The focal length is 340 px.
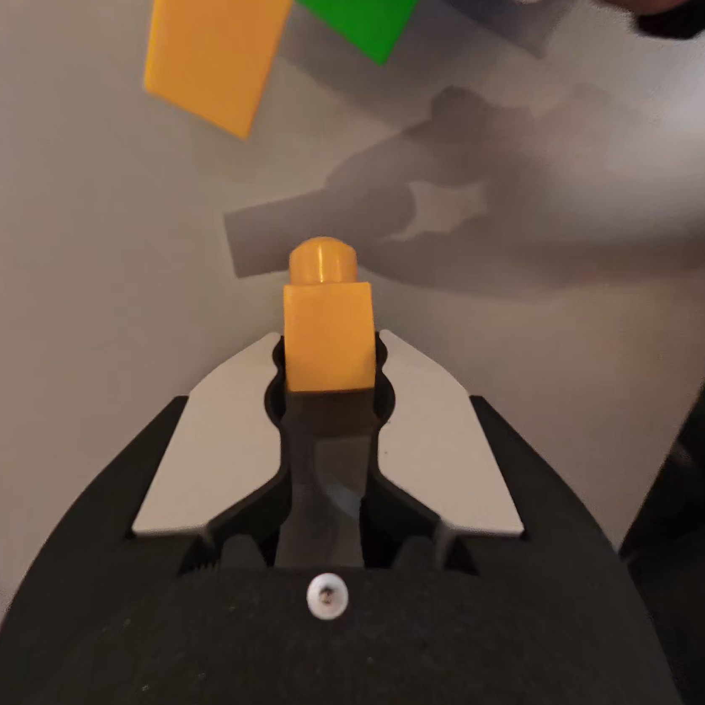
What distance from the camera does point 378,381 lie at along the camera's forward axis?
0.338 feet

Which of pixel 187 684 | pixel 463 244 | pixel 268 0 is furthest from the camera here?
pixel 463 244

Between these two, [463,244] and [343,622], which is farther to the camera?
[463,244]

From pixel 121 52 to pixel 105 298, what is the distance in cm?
14.0

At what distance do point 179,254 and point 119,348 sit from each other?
0.174 ft

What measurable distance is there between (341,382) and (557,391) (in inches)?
4.33

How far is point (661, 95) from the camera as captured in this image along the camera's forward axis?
0.652 feet

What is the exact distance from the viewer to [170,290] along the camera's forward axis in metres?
0.159

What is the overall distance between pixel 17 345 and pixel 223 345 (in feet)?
0.312

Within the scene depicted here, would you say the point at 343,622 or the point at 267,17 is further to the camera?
the point at 267,17

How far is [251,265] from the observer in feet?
0.538

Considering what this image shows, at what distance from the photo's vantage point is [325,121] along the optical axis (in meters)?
0.182

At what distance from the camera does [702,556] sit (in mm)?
188

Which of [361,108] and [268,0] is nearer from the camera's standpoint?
[268,0]

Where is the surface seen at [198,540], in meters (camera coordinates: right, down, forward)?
(-0.028, 0.034, 0.059)

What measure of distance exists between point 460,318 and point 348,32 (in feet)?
0.373

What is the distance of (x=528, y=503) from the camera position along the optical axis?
67 millimetres

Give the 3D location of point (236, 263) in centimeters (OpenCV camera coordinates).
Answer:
(-5.7, -4.4, 16.4)

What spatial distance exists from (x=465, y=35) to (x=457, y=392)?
21.8 cm

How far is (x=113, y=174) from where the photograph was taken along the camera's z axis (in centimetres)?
16.8

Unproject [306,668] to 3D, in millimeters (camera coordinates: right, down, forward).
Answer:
(-6, 39, 41)

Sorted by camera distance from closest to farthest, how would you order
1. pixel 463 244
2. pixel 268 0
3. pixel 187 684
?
pixel 187 684
pixel 268 0
pixel 463 244

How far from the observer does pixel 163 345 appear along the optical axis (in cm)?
15.3
